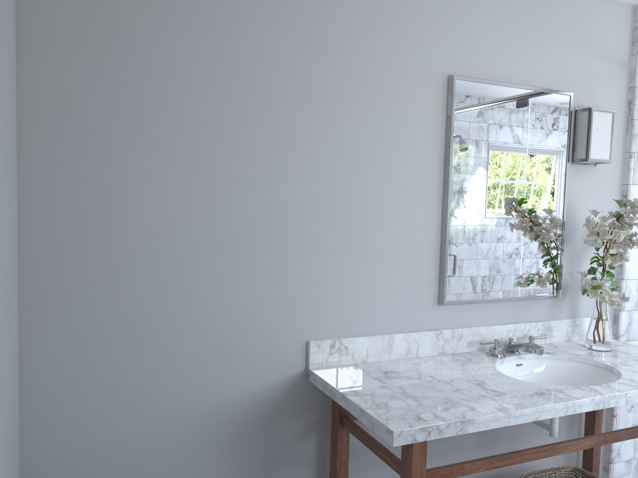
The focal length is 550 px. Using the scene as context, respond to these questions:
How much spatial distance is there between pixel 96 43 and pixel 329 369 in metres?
1.42

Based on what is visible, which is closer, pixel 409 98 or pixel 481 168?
pixel 409 98

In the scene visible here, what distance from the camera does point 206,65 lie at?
192 centimetres

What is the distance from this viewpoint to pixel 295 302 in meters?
2.13

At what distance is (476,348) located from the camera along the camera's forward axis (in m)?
2.49

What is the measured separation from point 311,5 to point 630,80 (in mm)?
1748

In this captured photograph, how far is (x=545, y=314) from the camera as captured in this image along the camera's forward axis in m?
2.67

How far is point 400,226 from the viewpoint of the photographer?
2297 millimetres

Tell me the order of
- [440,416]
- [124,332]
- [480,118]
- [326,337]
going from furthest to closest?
[480,118] > [326,337] > [124,332] > [440,416]

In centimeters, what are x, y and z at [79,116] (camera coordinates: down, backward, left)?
(-40, -177, 77)

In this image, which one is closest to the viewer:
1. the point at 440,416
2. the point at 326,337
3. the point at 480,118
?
the point at 440,416

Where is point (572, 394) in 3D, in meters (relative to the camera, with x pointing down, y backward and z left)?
(0.55, -1.94, -0.89)

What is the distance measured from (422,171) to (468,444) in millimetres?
1271

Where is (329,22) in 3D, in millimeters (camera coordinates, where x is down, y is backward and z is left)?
(-825, -2099, -39)

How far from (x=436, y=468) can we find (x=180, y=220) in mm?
1176

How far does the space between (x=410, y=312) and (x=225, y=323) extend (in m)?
0.80

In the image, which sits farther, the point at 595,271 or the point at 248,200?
the point at 595,271

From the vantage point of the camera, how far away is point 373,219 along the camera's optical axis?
7.35 ft

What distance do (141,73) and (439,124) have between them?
3.97 ft

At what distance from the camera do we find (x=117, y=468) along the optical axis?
1906mm

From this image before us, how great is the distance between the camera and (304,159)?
82.7 inches

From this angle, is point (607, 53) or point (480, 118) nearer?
point (480, 118)

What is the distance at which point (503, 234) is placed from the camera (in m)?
2.49
